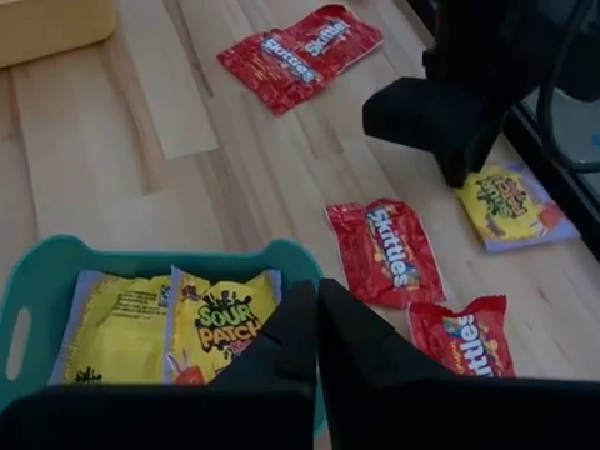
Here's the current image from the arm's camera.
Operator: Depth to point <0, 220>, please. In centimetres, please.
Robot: About 24.8 centimetres
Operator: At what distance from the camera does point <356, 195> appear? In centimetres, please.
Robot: About 31.5 centimetres
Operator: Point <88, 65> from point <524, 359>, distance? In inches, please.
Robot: About 15.5 inches
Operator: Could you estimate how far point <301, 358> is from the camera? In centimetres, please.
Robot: About 6.5 centimetres
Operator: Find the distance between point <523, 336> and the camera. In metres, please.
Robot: About 0.291 metres
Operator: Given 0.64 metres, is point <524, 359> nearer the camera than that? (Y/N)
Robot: Y
